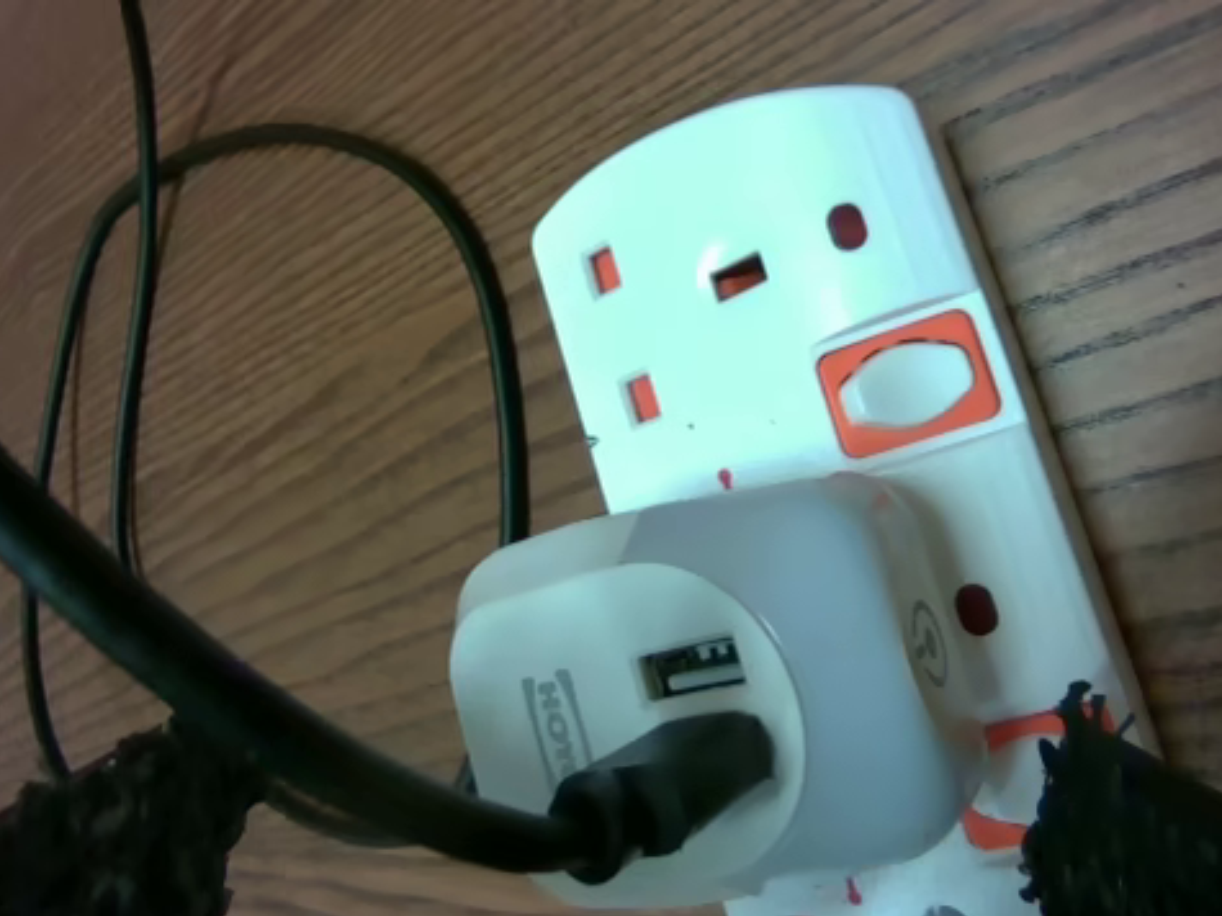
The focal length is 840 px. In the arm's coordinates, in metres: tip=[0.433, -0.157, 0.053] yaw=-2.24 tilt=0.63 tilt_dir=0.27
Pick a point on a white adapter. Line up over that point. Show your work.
White adapter: at (726, 603)
Spot straight below the gripper: (662, 754)
Error right in the image ≈ 0.009 m
Error up in the image ≈ 0.020 m
Image right, in the arm's axes = (cos(yaw), sin(yaw)) = (cos(-2.24), sin(-2.24)) = (-0.620, -0.784)
Image up, in the arm's axes = (-sin(yaw), cos(yaw)) = (0.784, -0.620)
Move = error right · image right + error up · image up = 0.009 · (-0.620, -0.784) + 0.020 · (0.784, -0.620) = (0.010, -0.019) m
Target = tip + move = (0.433, -0.157) + (0.010, -0.019) = (0.443, -0.176) m
Length of the move = √(0.010² + (-0.019)²) = 0.021 m
Lined up already (within 0.02 m)? 0.021 ≥ 0.02, so no
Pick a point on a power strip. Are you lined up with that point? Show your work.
Power strip: at (785, 325)
Spot straight below the gripper: (662, 754)
Error right in the image ≈ 0.002 m
Error up in the image ≈ 0.052 m
Image right, in the arm's axes = (cos(yaw), sin(yaw)) = (cos(-2.24), sin(-2.24)) = (-0.620, -0.784)
Image up, in the arm's axes = (-sin(yaw), cos(yaw)) = (0.784, -0.620)
Move = error right · image right + error up · image up = 0.002 · (-0.620, -0.784) + 0.052 · (0.784, -0.620) = (0.040, -0.034) m
Target = tip + move = (0.433, -0.157) + (0.040, -0.034) = (0.473, -0.191) m
Length of the move = √(0.040² + (-0.034)²) = 0.052 m
Lined up (within 0.02 m)? 0.052 ≥ 0.02, so no
